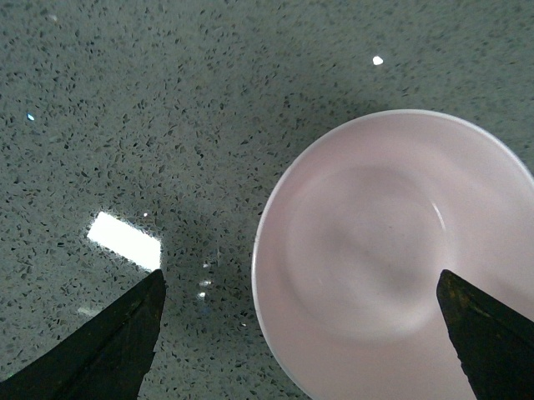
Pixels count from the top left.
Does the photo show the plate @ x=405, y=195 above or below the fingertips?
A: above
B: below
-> A
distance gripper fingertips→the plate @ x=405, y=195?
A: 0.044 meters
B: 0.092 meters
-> B
